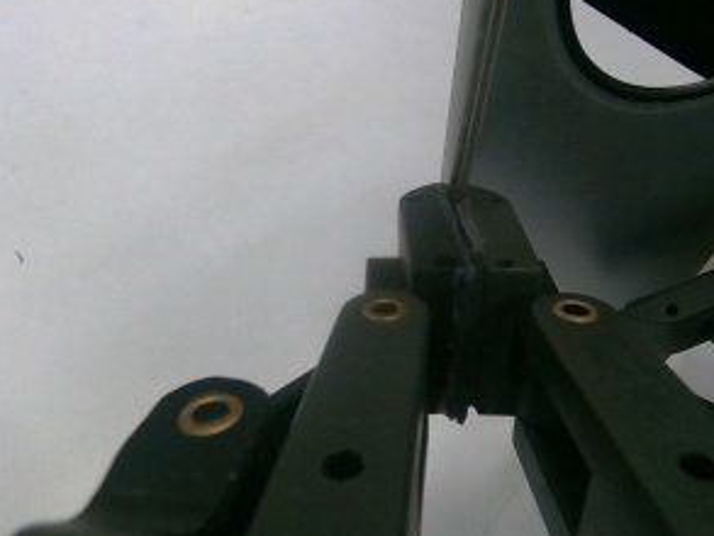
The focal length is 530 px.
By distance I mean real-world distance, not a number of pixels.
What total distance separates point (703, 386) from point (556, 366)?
0.238 m

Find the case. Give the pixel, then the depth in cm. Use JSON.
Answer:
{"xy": [578, 157], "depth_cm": 11.9}

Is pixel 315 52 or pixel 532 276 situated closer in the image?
pixel 532 276

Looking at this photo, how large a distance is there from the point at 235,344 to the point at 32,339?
0.075 m

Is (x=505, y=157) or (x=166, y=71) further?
(x=166, y=71)

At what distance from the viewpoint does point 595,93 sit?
0.108 m

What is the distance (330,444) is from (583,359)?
34 mm

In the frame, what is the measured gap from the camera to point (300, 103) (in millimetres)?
319

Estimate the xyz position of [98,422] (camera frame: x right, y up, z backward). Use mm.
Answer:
(-93, -56, -202)

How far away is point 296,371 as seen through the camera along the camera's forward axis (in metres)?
0.224

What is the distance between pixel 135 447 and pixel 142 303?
183 mm

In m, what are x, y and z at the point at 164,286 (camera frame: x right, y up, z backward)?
(-0.082, -0.008, -0.238)

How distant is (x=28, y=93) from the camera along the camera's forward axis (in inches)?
11.43

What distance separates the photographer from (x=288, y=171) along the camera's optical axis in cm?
28.7

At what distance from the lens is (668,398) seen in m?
0.057

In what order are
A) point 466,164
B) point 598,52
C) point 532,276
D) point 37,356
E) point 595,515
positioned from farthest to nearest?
point 598,52, point 37,356, point 466,164, point 532,276, point 595,515

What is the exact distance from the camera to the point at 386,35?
1.229 feet

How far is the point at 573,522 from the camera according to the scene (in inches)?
2.56
